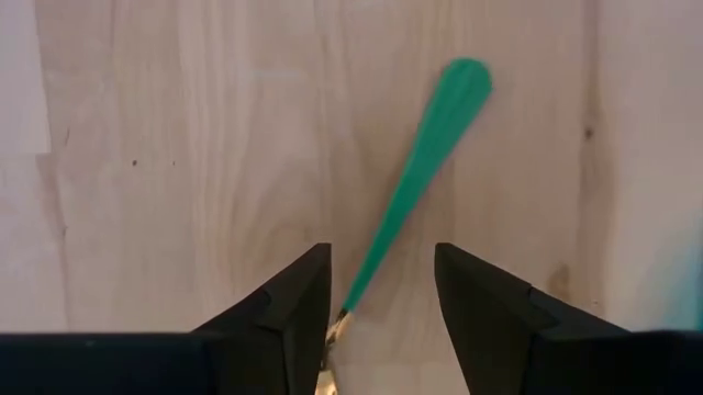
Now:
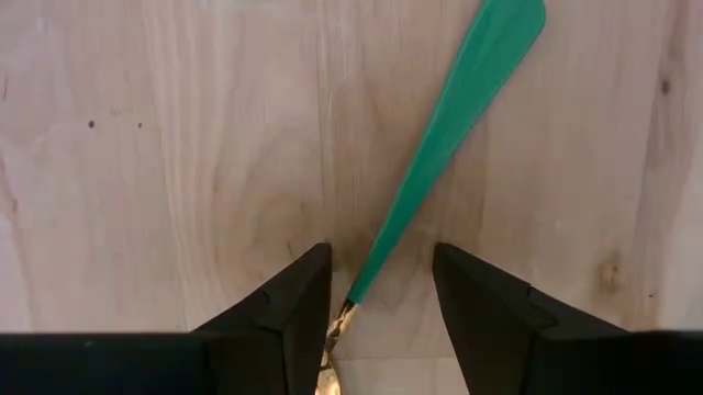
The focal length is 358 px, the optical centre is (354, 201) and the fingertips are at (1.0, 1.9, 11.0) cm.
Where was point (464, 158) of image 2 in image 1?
[436, 191]
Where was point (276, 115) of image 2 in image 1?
[285, 155]
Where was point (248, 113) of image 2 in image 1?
[263, 153]
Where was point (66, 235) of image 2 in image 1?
[104, 252]
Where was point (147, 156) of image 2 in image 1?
[178, 187]
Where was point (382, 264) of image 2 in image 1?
[373, 275]
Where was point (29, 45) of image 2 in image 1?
[92, 103]
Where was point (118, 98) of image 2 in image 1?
[158, 142]
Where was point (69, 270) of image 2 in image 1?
[104, 280]
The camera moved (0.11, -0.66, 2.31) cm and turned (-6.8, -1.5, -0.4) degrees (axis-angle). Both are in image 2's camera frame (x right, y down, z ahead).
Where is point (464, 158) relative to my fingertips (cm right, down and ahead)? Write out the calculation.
Same point in image 1: (436, 191)
Lens distortion: small
Without the rotation = (436, 191) rotated by (6.8, 1.5, 0.4) degrees = (447, 149)
Parallax in x = 447 - 464 = -17 px
Pixels from centre = 447 - 354 = 93 px
Depth = (focal length * move right - pixels from centre * move ahead) / parallax = (358 * 0.11 - 93 * 2.31) / (-17) = (39.38 - 214.83) / (-17) = -175.45 / (-17) = 10.3 cm
Right of the camera = (x - centre x) * depth / focal length = (464 - 354) * 10.3 / 358 = 3.2 cm
Down from the camera = (y - centre y) * depth / focal length = (158 - 201) * 10.3 / 358 = -1.2 cm
Offset = (right, down, depth) - fingertips = (3.2, -1.2, 10.3) - (1.0, 1.9, 11.0) = (2.2, -3.1, -0.7) cm
Between the fingers? no
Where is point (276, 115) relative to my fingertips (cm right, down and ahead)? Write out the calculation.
Same point in image 1: (285, 155)
Lens distortion: small
Without the rotation = (285, 155) rotated by (6.8, 1.5, 0.4) degrees = (294, 111)
Parallax in x = 294 - 276 = 18 px
Pixels from centre = 294 - 354 = -60 px
Depth = (focal length * move right - pixels from centre * move ahead) / parallax = (358 * 0.11 - (-60) * 2.31) / 18 = (39.38 - (-138.6)) / 18 = 177.98 / 18 = 9.9 cm
Right of the camera = (x - centre x) * depth / focal length = (276 - 354) * 9.9 / 358 = -2.2 cm
Down from the camera = (y - centre y) * depth / focal length = (115 - 201) * 9.9 / 358 = -2.4 cm
Offset = (right, down, depth) - fingertips = (-2.2, -2.4, 9.9) - (1.0, 1.9, 11.0) = (-3.2, -4.3, -1.1) cm
Between the fingers? no
